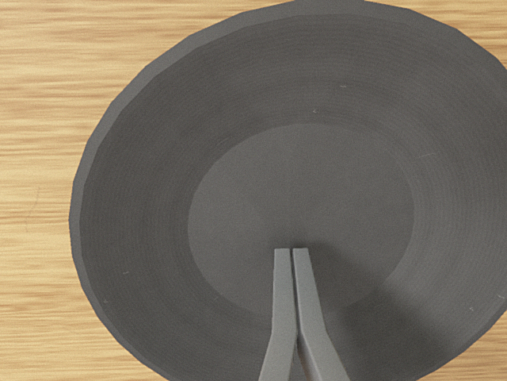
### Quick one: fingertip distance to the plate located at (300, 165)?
Around 3.5 centimetres, I'd say.

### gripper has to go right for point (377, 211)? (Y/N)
Y

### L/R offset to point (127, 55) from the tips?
Probably 4.9 centimetres left.

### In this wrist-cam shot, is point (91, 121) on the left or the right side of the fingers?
It's left for point (91, 121).

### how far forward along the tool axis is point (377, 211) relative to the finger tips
1.2 centimetres more.

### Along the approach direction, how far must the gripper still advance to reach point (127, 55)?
It's 3.1 centimetres.

